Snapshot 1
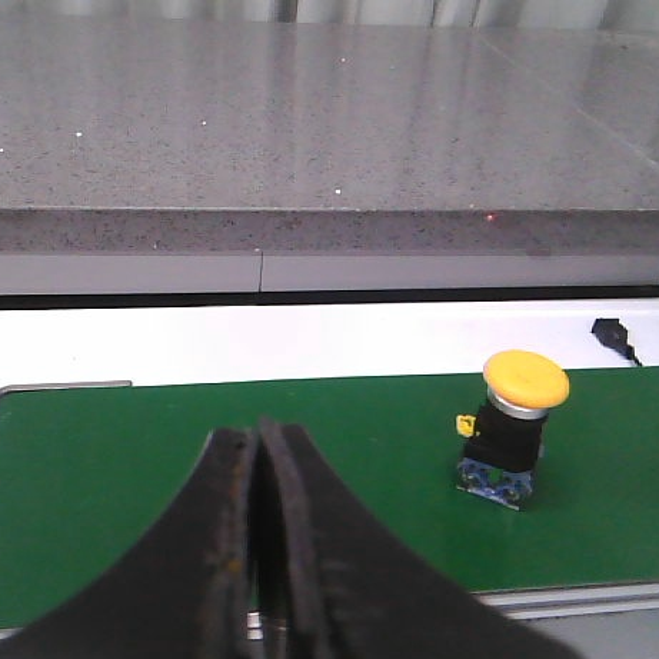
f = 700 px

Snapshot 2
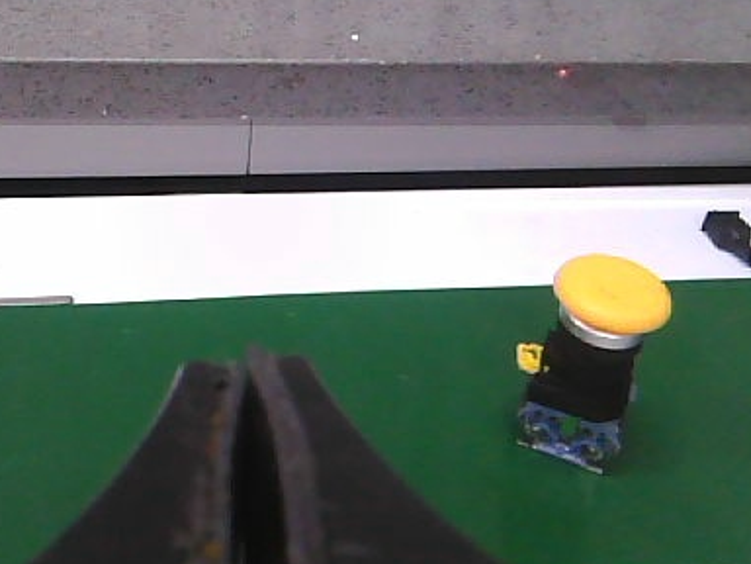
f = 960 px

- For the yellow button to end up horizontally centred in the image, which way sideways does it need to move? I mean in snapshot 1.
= left
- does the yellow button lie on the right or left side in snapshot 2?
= right
